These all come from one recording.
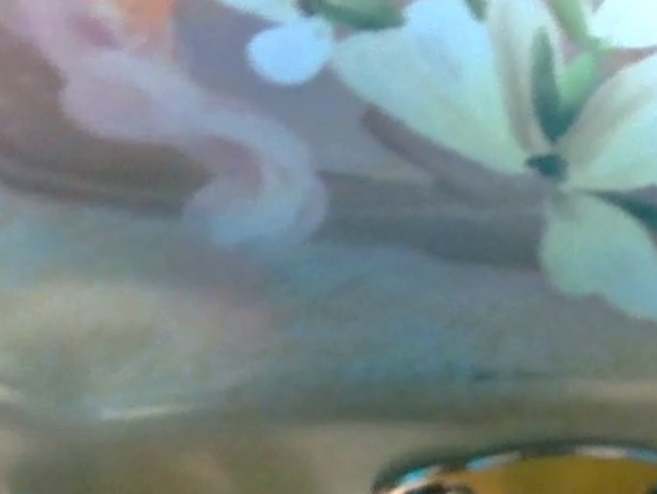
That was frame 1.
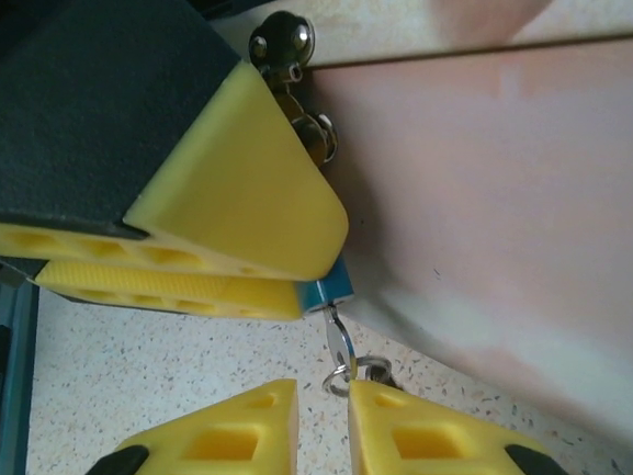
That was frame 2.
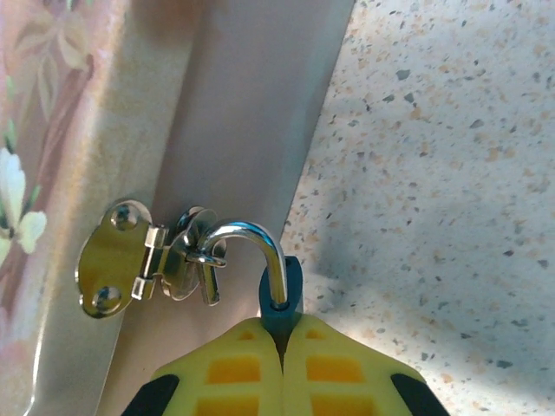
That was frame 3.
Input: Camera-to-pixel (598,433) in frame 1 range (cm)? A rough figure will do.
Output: 5 cm
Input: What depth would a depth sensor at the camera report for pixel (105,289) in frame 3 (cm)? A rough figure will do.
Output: 6 cm
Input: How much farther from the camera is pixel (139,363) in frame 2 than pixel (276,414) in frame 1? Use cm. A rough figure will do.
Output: 24 cm
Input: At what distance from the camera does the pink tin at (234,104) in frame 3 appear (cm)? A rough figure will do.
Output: 8 cm
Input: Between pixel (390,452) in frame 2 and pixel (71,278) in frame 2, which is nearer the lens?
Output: pixel (390,452) in frame 2
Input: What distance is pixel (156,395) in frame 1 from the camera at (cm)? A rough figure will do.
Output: 5 cm
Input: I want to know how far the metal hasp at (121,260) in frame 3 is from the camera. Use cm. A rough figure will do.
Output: 6 cm
